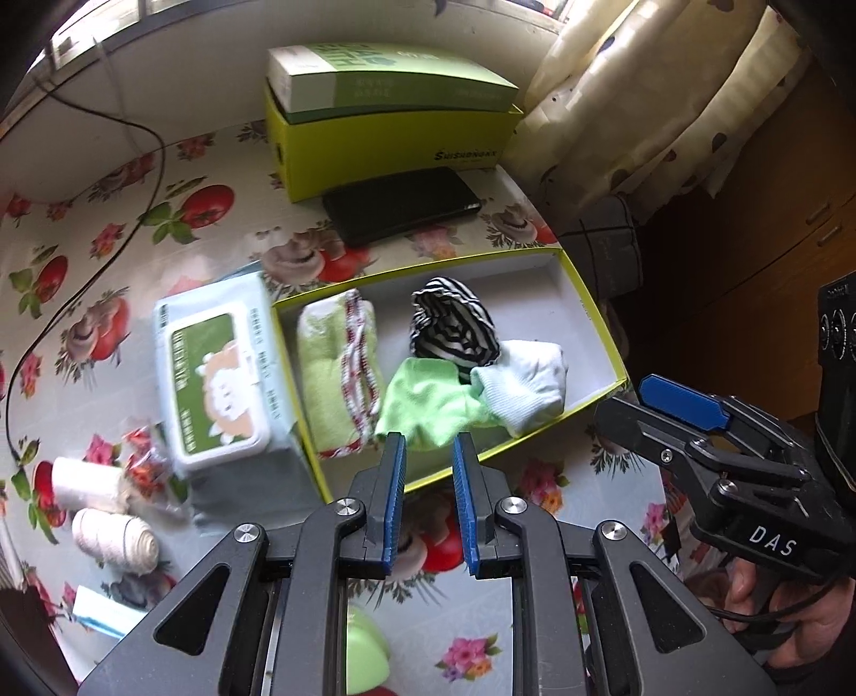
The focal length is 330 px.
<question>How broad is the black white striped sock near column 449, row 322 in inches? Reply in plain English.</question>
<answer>Side to side, the width of the black white striped sock near column 449, row 322 is about 2.6 inches.</answer>
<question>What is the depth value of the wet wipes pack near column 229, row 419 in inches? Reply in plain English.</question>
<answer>The camera sees the wet wipes pack near column 229, row 419 at a depth of 6.2 inches.</answer>
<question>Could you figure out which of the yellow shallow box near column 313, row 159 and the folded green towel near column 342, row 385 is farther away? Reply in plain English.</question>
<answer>When the yellow shallow box near column 313, row 159 and the folded green towel near column 342, row 385 are compared by camera distance, the farther is the yellow shallow box.</answer>
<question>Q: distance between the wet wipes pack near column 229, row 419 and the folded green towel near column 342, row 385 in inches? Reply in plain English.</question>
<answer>The distance from the wet wipes pack near column 229, row 419 to the folded green towel near column 342, row 385 is 3.1 inches.</answer>
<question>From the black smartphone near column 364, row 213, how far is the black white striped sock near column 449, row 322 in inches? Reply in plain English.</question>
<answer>The segment joining the black smartphone near column 364, row 213 and the black white striped sock near column 449, row 322 has a length of 5.7 inches.</answer>
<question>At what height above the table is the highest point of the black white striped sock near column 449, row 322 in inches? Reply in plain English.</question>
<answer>Measured up from the table, the highest point of the black white striped sock near column 449, row 322 is at 2.0 inches.</answer>
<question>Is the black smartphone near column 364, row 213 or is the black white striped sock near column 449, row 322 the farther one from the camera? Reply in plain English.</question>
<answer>Of the black smartphone near column 364, row 213 and the black white striped sock near column 449, row 322, the one sitting further away is the black smartphone.</answer>
